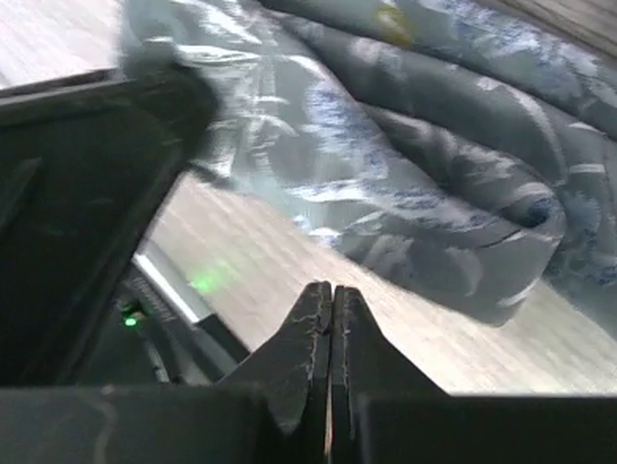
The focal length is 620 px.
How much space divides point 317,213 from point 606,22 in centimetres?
5.9

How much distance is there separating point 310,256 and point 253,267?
40 mm

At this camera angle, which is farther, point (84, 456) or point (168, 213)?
point (168, 213)

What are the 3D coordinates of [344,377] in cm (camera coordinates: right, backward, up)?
(0.5, -8.8, -2.1)

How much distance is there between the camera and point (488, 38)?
10.5cm

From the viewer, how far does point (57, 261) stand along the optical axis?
11.7 cm

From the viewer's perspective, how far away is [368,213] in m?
0.11

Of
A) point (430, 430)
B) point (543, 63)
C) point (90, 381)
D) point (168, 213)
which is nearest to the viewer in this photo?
point (430, 430)

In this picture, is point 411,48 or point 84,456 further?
point 411,48

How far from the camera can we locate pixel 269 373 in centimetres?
9.0

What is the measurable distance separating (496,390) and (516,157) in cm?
7.2

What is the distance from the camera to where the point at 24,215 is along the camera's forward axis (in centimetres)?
11.2

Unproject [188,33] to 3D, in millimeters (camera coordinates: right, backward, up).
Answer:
(-23, -119, 38)

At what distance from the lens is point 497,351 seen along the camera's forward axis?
0.15 m

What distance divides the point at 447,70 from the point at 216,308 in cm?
19.1

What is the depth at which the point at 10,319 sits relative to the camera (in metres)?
0.11

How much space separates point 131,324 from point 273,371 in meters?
0.24

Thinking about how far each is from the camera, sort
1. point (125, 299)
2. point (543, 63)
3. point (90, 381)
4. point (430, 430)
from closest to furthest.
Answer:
1. point (430, 430)
2. point (543, 63)
3. point (90, 381)
4. point (125, 299)

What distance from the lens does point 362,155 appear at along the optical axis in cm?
10.7

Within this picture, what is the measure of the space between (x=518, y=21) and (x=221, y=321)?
8.21 inches

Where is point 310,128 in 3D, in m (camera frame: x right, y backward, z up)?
(0.000, -0.113, 0.019)

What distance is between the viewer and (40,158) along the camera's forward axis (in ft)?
0.37

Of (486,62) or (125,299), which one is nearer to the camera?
(486,62)
